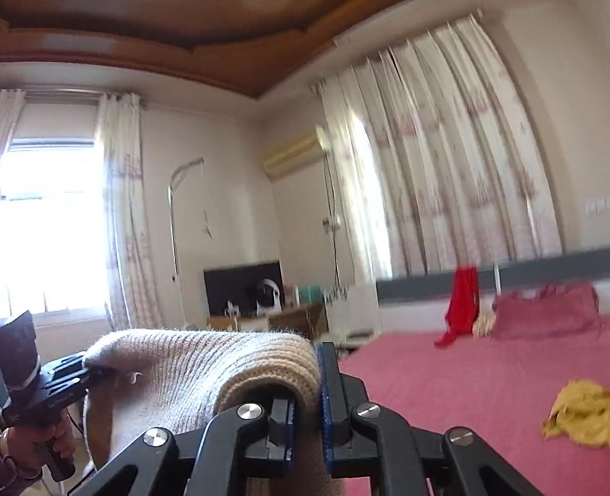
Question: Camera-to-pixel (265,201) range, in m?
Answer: The camera is 3.36 meters from pixel (265,201).

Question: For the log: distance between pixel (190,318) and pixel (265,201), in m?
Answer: Close to 1.54 meters.

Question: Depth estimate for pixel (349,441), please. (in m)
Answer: I'd say 0.07 meters.

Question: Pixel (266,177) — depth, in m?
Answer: The camera is 3.44 meters from pixel (266,177).

